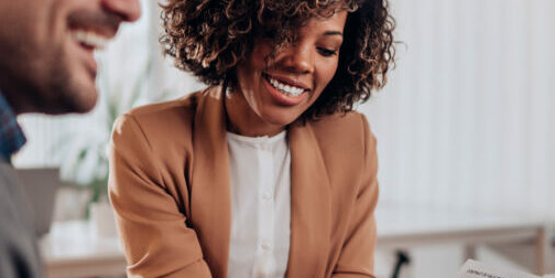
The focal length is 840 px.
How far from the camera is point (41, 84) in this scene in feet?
2.81

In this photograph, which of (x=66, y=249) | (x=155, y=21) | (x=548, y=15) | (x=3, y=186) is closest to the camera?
(x=3, y=186)

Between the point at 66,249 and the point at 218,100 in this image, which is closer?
the point at 218,100

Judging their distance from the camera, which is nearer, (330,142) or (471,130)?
(330,142)

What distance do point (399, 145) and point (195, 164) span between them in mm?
2968

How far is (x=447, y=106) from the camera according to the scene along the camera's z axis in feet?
14.1

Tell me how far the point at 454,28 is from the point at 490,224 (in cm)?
106

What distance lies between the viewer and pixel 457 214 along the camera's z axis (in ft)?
13.7

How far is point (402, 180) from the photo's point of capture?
4.54 m

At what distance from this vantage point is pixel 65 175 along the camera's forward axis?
611 centimetres

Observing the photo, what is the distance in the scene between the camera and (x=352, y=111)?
1965mm

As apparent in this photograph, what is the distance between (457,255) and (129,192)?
298 cm

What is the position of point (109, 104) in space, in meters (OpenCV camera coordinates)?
(-0.86, -0.18, 4.36)

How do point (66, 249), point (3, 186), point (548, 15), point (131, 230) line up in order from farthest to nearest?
point (548, 15) → point (66, 249) → point (131, 230) → point (3, 186)

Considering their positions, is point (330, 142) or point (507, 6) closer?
point (330, 142)

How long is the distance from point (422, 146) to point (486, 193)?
0.46 m

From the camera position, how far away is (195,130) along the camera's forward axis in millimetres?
1747

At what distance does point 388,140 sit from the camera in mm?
4610

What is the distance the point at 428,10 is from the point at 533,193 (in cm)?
110

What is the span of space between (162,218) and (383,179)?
3.14 meters

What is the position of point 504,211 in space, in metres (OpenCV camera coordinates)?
(1.10, 0.35, 4.06)

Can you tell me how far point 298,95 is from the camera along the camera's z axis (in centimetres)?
172

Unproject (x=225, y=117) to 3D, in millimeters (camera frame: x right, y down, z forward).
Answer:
(-112, -45, 1815)
